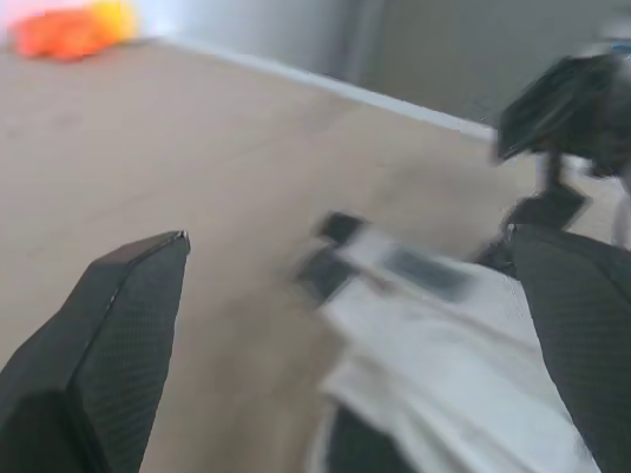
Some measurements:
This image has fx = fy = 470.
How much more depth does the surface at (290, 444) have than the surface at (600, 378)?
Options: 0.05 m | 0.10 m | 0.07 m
0.10 m
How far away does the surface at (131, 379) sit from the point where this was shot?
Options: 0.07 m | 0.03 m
0.07 m
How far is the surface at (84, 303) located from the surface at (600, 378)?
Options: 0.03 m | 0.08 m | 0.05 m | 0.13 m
0.08 m
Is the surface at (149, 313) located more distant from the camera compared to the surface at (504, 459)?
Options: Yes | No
No
